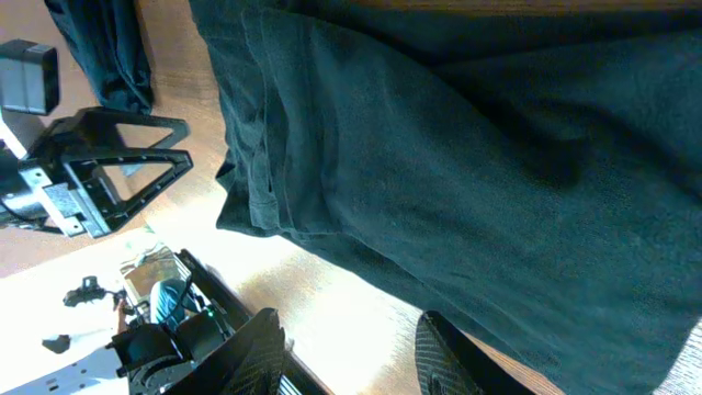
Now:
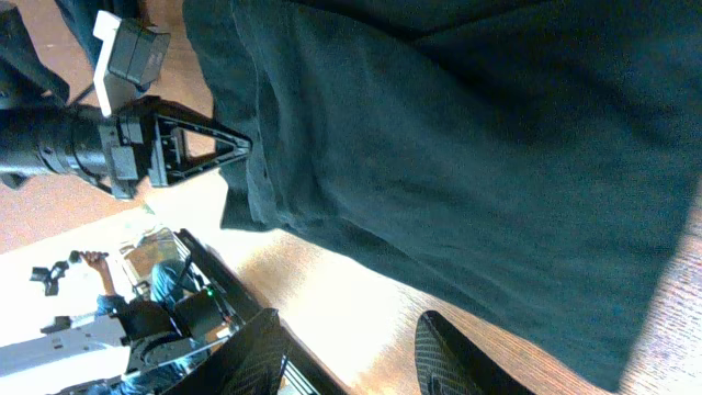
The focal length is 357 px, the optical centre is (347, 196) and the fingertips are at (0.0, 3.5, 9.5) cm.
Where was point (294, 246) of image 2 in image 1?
[295, 265]
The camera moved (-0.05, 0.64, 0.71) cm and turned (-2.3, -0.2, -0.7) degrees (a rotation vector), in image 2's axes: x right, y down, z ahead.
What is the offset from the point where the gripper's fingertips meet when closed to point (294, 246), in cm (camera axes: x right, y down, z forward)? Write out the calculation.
Same point in image 1: (295, 265)
Lens distortion: small
With the camera's turn undone = (295, 265) rotated by (2.3, 0.2, 0.7) degrees = (296, 250)
Disparity in y = 250 - 246 = 4 px, too small to triangulate
Estimated depth ≈ 34.8 cm
Right of the camera = (x - centre x) * depth / focal length = (294 - 347) * 34.8 / 357 = -5.2 cm
Down from the camera = (y - centre y) * depth / focal length = (246 - 196) * 34.8 / 357 = 4.9 cm
From the fingertips = (right, down, depth) - fingertips = (-5.2, 4.9, 34.8) - (0.0, 3.5, 9.5) = (-5.2, 1.4, 25.3) cm
If I closed now, would that point be between the fingertips? no
